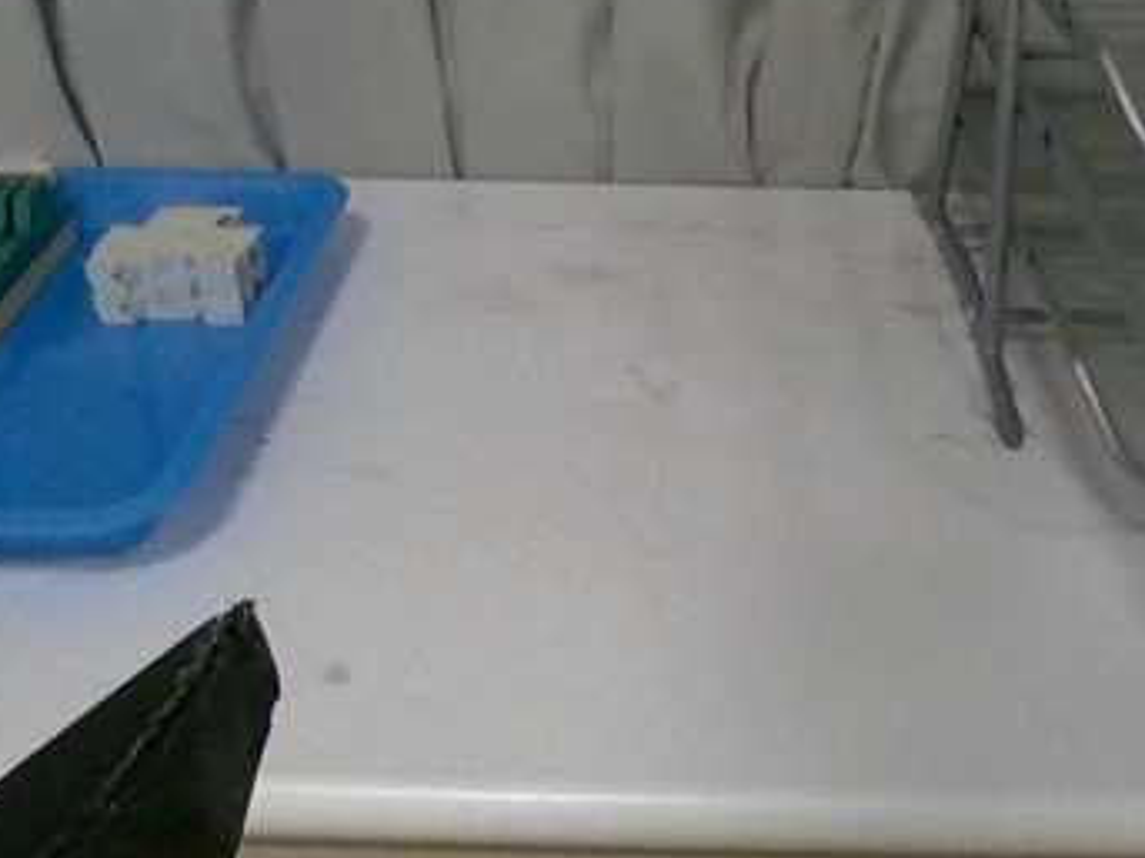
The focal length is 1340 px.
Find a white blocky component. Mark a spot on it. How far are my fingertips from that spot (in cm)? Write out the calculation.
Where the fingertips would meet: at (786, 627), depth ~ 10.2 cm
White blocky component: at (191, 262), depth ~ 64.4 cm
Forward = object depth - fingertip depth = 64.4 - 10.2 = 54.2 cm
Right of the fingertips ~ -24.0 cm
Down from the fingertips ~ -6.2 cm
Total distance = sqrt(forward**2 + right**2 + down**2) = sqrt(54.2**2 + (-24.0)**2 + (-6.2)**2) = 59.6 cm
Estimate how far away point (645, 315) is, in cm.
68.1
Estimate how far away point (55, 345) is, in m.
0.642
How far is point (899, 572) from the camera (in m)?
0.511
